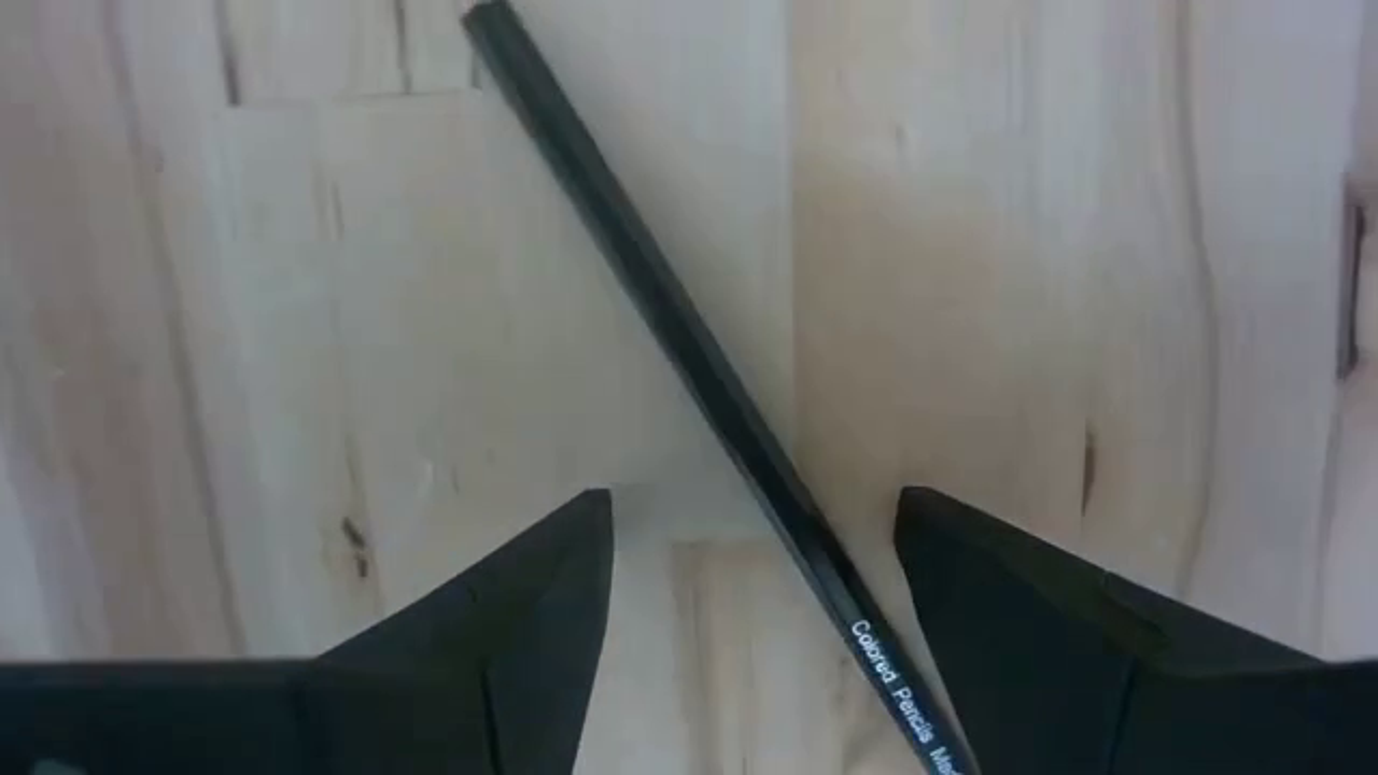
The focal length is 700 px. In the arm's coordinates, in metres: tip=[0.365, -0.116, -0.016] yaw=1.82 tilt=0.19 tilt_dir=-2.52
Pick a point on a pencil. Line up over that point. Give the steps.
Pencil: at (700, 399)
Where the gripper would land: (758, 508)
Error right in the image ≈ -0.009 m
Error up in the image ≈ 0.018 m
Image right, in the arm's axes = (cos(yaw), sin(yaw)) = (cos(1.82), sin(1.82)) = (-0.247, 0.969)
Image up, in the arm's axes = (-sin(yaw), cos(yaw)) = (-0.969, -0.247)
Move = error right · image right + error up · image up = -0.009 · (-0.247, 0.969) + 0.018 · (-0.969, -0.247) = (-0.015, -0.013) m
Goal = tip + move = (0.365, -0.116) + (-0.015, -0.013) = (0.350, -0.129) m
Distance to move = √((-0.015)² + (-0.013)²) = 0.01985 m
Lined up already (within 0.02 m)? 0.01985 < 0.02, so yes
